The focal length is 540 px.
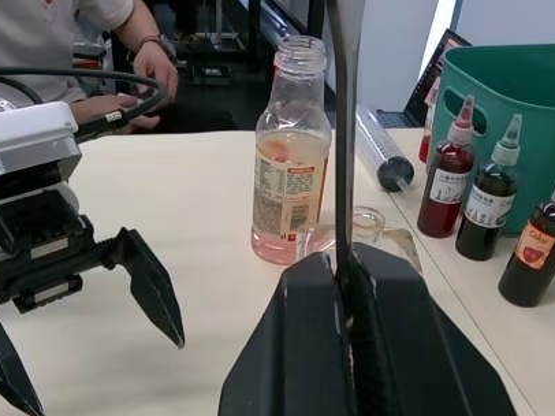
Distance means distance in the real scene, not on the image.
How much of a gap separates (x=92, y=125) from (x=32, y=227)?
6.0 cm

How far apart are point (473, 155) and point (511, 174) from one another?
0.044 metres

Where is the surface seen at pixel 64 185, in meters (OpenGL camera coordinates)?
(-0.112, 0.012, -0.284)

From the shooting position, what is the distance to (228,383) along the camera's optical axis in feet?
0.226

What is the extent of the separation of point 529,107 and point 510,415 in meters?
0.465

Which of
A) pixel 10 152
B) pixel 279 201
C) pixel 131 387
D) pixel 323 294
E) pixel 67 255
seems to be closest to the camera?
pixel 323 294

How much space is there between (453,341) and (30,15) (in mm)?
993

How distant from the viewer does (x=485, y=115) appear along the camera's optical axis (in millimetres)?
499

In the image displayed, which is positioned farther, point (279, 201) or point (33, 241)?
point (279, 201)

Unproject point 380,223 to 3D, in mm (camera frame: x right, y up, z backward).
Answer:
(75, -12, -393)

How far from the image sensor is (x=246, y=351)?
0.236ft

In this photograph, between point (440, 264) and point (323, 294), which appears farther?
point (440, 264)

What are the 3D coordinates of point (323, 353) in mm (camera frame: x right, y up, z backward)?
(6, -18, -65)

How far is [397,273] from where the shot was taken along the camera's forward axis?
0.078 metres

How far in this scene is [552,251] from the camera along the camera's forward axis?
440mm

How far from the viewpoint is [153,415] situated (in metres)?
0.351

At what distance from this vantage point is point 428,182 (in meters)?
0.530

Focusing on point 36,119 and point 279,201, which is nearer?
point 36,119

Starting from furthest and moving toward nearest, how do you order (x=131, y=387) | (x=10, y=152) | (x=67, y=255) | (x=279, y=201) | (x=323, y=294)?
(x=279, y=201) > (x=131, y=387) > (x=67, y=255) > (x=10, y=152) > (x=323, y=294)

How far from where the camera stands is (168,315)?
30.9cm

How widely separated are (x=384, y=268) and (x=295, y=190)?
0.372 meters

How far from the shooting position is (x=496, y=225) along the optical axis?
50.1 centimetres

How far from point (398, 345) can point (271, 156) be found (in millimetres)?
384
